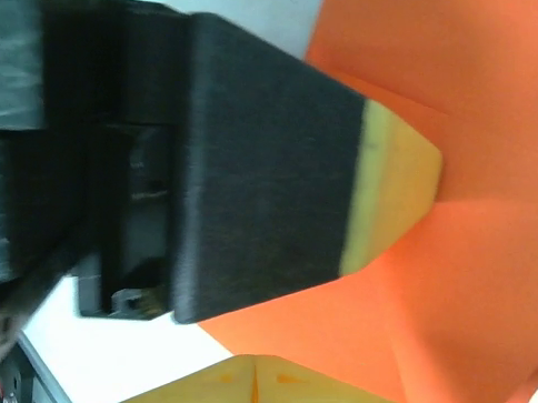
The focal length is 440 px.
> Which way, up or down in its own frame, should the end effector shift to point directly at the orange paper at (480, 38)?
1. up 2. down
1. up
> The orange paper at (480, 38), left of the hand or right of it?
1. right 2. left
1. right
